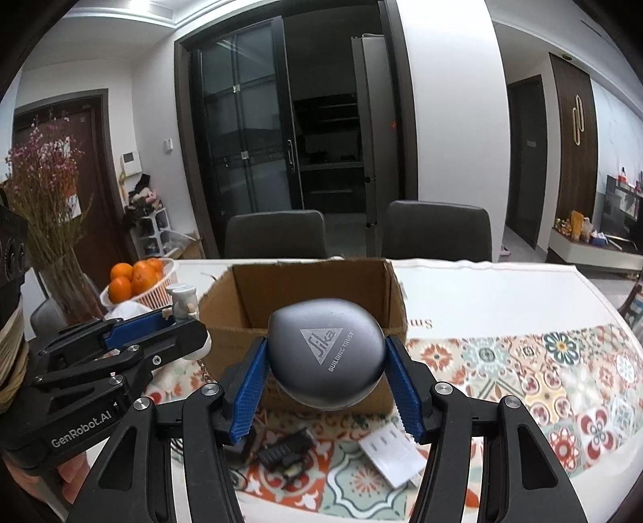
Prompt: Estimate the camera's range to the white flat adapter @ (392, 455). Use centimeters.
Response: The camera is 21.3 cm from the white flat adapter @ (392, 455).

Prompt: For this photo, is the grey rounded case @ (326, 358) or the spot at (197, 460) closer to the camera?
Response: the spot at (197, 460)

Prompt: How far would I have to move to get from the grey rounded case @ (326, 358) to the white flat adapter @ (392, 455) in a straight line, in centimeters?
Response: That's roughly 21.3 cm.

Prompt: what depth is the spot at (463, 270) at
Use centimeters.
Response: Maybe 55.8 cm.

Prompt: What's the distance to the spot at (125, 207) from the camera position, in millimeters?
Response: Maybe 1471 mm.

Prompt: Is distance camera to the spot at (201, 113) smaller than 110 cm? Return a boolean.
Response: false

